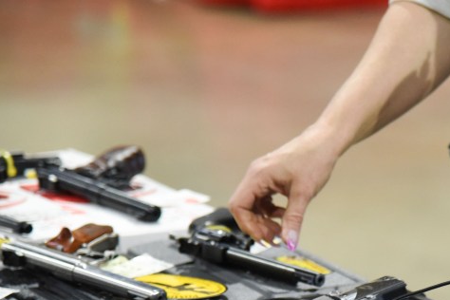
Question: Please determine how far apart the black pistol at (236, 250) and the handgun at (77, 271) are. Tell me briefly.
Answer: The straight-line distance between the black pistol at (236, 250) and the handgun at (77, 271) is 0.23 metres.

